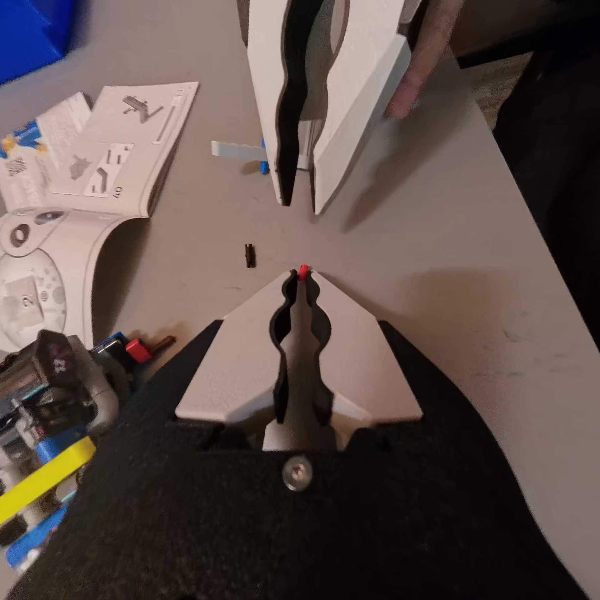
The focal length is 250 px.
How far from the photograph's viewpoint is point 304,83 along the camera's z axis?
11.1 centimetres

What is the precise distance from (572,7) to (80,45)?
1.538 feet

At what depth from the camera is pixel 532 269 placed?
5.23 inches

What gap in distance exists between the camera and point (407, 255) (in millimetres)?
148

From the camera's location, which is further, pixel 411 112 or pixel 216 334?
pixel 411 112

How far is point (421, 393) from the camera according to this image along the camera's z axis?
7.0 cm

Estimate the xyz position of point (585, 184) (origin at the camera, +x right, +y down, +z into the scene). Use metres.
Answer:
(0.152, -0.062, 0.134)

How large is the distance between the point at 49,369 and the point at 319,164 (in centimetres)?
13.6

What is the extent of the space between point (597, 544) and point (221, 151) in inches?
10.43

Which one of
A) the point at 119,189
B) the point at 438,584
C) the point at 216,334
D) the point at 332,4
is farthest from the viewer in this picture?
the point at 119,189

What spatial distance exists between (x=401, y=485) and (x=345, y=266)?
0.12 metres

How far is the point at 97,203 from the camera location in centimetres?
20.1

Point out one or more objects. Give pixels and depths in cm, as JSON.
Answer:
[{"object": "partly built model", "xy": [55, 399], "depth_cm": 10.0}, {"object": "grey table", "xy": [422, 259], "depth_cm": 14.6}]

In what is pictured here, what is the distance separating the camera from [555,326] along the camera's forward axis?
4.89 inches

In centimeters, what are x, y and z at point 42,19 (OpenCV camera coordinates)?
(-25.1, -27.3, 24.5)

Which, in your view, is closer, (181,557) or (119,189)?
(181,557)

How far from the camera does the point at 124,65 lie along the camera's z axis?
25.4cm

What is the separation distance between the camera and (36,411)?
3.84 inches
